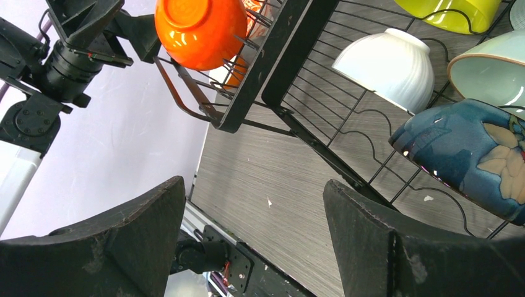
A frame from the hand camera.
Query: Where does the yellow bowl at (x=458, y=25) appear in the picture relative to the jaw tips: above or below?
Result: above
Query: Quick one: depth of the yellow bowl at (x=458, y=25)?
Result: 12.2 inches
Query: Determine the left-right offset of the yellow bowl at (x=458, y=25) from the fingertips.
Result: 9.3 inches to the right
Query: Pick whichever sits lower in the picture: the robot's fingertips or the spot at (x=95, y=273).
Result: the spot at (x=95, y=273)
